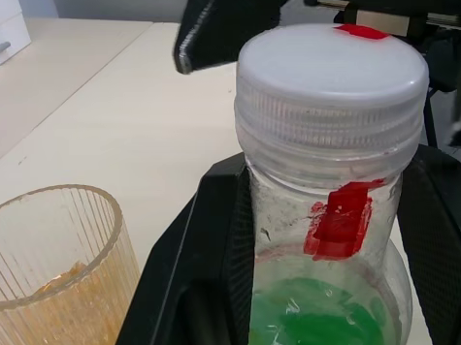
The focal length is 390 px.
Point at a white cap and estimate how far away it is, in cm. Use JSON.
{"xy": [330, 101], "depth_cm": 5.9}
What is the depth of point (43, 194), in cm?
19.2
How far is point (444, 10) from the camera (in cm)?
11.7
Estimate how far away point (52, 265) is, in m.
0.202
